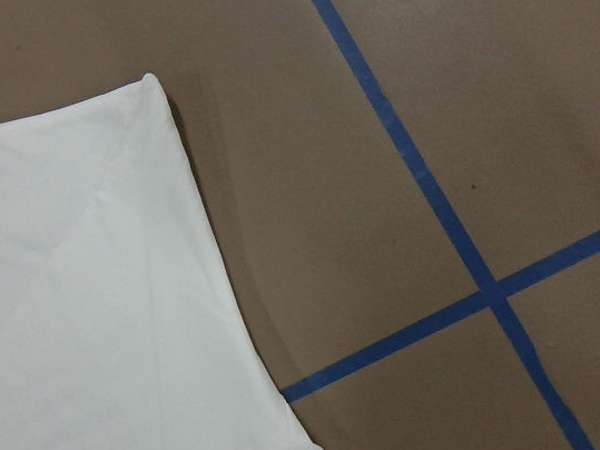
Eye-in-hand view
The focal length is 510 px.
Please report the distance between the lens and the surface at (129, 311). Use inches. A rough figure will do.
Close to 14 inches.
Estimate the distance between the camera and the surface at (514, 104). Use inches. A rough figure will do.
Looks like 11 inches.
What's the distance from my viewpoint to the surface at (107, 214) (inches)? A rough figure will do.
That's 14 inches.
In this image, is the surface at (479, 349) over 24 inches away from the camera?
No
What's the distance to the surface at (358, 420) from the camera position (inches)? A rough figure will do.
Close to 12 inches.
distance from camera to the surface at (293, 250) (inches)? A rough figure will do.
The camera is 13 inches from the surface at (293, 250).
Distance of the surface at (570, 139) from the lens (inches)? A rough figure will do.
Its depth is about 11 inches.
